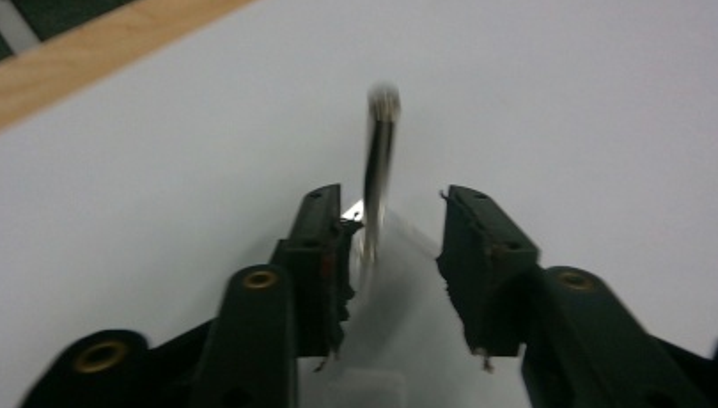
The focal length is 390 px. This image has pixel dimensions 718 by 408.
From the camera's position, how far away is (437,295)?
12.4 centimetres

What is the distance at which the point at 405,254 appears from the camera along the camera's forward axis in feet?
0.430

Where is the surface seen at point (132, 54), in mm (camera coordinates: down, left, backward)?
(-78, 118, -199)

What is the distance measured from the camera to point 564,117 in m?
0.162

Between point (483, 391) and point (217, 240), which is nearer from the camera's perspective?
point (483, 391)

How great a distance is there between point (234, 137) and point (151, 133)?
0.033 metres

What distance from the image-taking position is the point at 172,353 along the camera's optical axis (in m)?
0.062

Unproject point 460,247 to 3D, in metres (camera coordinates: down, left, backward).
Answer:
(0.010, -0.023, -0.088)

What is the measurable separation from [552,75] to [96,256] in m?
0.197

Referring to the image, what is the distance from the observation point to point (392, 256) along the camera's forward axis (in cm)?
13.0

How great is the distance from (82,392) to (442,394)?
0.090m

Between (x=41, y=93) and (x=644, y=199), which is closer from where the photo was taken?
(x=644, y=199)

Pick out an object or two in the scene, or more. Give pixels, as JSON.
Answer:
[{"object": "metal pin", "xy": [380, 160]}]

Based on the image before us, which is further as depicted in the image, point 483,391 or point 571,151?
point 571,151

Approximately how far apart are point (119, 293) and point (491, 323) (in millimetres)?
113

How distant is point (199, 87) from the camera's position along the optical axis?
0.166 meters

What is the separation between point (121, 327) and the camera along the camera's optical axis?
11.7 cm

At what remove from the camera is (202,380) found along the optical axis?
0.162 ft
